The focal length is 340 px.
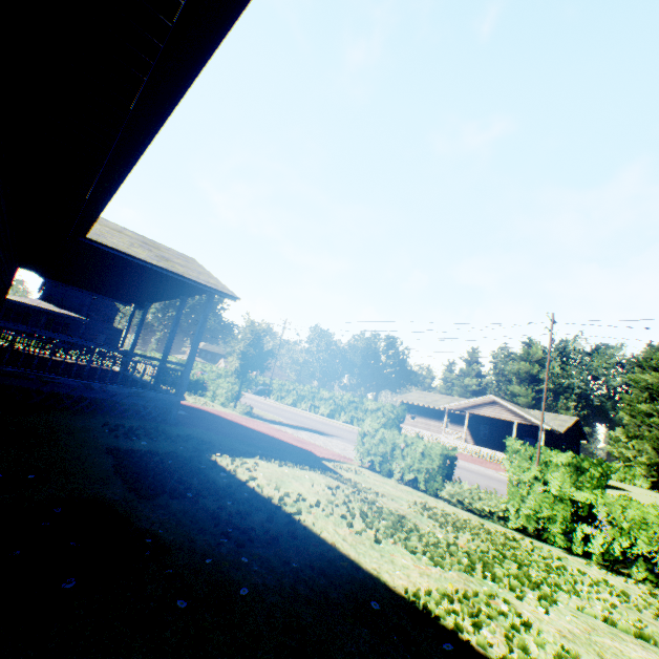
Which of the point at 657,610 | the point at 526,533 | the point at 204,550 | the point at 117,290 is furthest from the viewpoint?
the point at 117,290

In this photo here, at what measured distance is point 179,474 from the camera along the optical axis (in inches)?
219

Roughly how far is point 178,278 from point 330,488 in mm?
6927

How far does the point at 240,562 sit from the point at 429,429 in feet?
152

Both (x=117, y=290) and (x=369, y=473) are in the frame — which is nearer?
(x=369, y=473)

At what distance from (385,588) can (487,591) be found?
4.43ft

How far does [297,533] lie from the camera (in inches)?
175

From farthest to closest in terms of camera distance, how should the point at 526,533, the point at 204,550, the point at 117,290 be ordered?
the point at 117,290
the point at 526,533
the point at 204,550

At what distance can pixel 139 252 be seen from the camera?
9.59 meters

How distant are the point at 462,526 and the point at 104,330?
5224 cm

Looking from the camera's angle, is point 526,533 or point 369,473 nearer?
point 526,533

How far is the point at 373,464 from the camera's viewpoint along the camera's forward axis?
14.1m

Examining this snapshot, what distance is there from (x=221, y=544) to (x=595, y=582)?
7963mm

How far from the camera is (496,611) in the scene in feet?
11.8

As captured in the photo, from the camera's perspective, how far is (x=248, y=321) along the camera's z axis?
2410 centimetres

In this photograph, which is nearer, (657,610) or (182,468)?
(182,468)

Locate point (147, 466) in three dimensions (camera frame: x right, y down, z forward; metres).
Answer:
(-3.02, 2.28, 5.55)

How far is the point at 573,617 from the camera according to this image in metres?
4.24

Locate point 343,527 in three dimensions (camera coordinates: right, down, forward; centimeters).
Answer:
(21, 299, 506)

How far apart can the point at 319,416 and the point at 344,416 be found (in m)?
3.41

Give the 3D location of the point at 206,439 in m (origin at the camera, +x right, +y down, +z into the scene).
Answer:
(-3.30, 2.95, 8.95)

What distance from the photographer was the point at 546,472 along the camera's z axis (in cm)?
2388

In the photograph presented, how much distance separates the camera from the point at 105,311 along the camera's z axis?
55414mm
